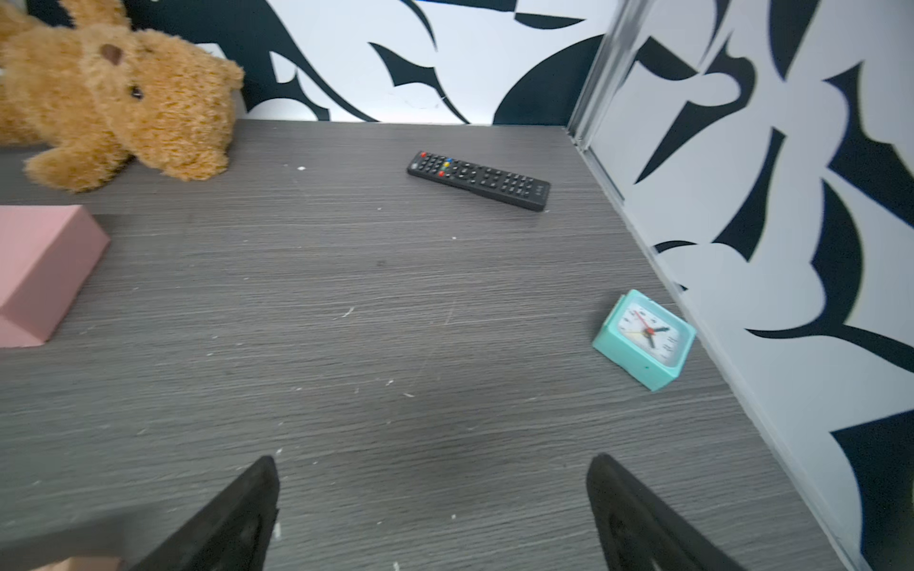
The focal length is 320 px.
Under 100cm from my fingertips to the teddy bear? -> yep
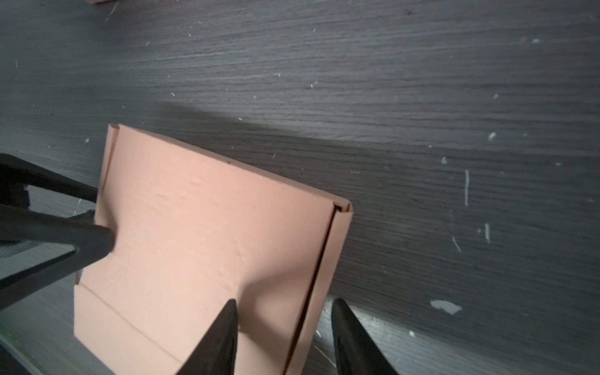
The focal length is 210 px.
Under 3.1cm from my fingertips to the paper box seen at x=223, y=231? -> nope
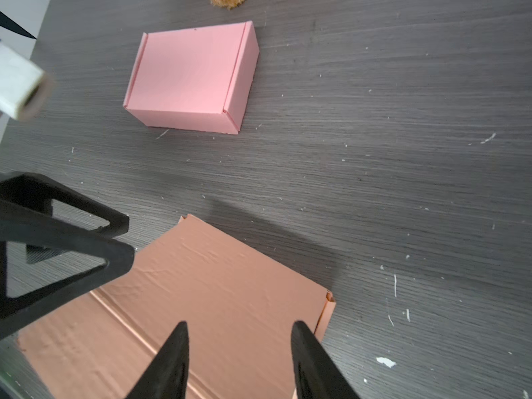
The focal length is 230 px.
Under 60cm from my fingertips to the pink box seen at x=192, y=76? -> yep
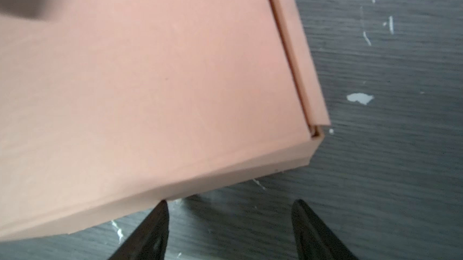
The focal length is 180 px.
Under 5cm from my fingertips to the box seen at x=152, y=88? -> nope
